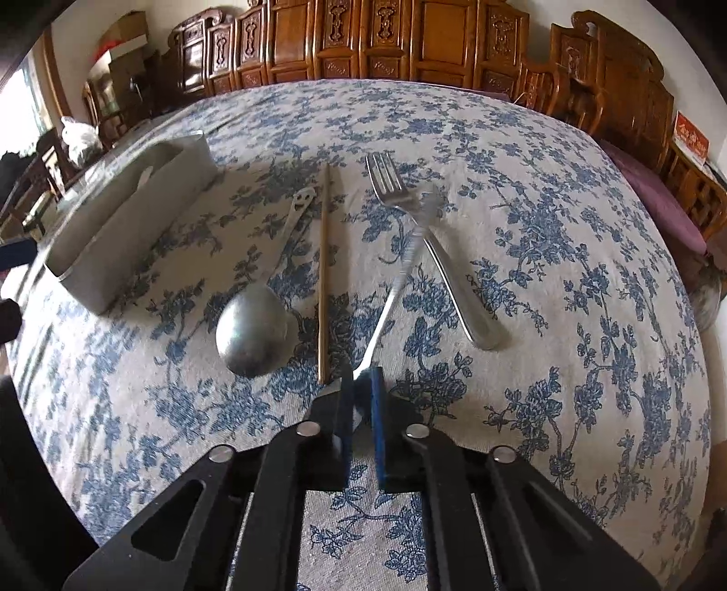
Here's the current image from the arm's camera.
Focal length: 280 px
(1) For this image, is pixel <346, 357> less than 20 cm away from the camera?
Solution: Yes.
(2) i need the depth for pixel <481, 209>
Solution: Roughly 20.2 cm.
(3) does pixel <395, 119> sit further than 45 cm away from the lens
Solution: No.
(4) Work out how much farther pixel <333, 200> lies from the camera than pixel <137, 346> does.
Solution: Roughly 6.4 cm.
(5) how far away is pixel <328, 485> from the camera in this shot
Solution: Roughly 6.4 cm.
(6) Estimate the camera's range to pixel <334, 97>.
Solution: Roughly 39.2 cm.
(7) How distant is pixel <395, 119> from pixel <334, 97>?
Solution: Roughly 16.9 cm.
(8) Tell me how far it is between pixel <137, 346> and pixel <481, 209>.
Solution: Roughly 27.9 cm.
